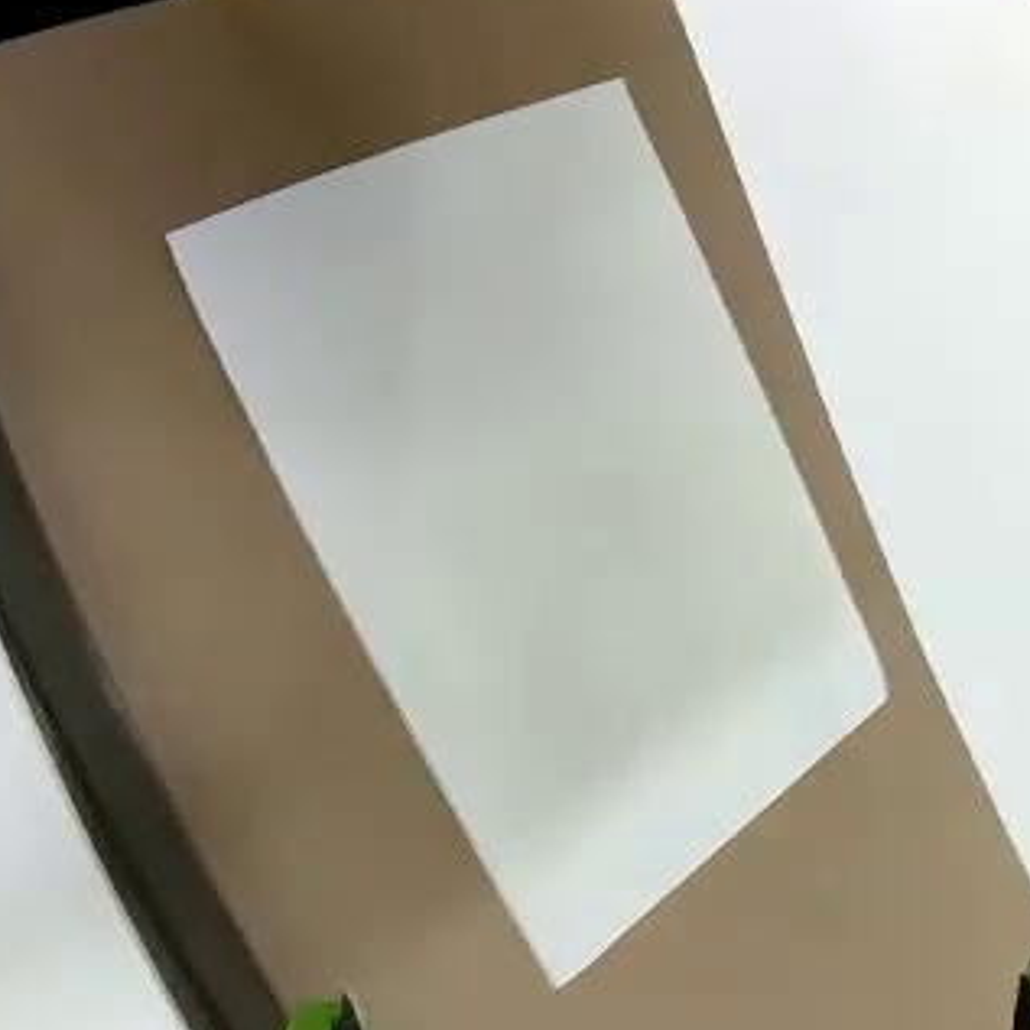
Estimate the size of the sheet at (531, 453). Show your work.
Real size ≈ 29.9 cm
Edges: (389, 154), (718, 847)
Size in pixels = √((718 − 389)² + (847 − 154)²) = 767 px
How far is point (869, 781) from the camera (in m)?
0.533
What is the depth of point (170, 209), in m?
0.339
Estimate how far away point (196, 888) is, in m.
0.325
